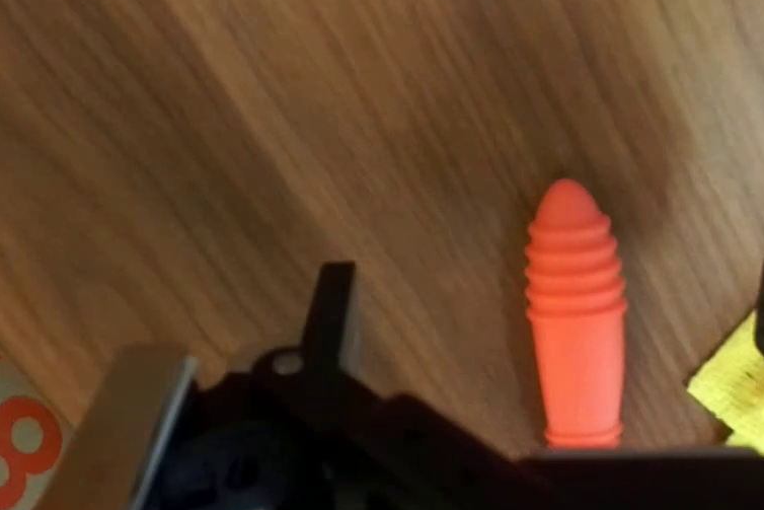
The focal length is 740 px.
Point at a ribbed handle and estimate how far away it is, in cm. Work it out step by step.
Position in the image: (575, 345)
Endpoints: (526, 313), (625, 313)
Span in the image = 625 - 526 = 99 px
Real span ≈ 2.4 cm
Depth = focal length * real span / span in the image = 740 * 2.4 / 99 = 17.9 cm
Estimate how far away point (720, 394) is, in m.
0.200
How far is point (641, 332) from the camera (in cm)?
19.7
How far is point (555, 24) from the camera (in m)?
0.171
